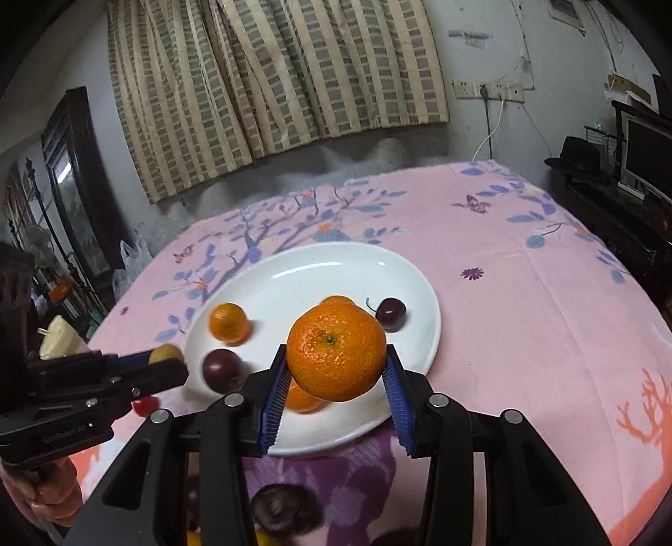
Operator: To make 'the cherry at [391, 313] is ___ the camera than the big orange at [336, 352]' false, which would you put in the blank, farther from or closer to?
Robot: closer to
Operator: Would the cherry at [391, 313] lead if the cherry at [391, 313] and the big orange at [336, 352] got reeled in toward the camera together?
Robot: no
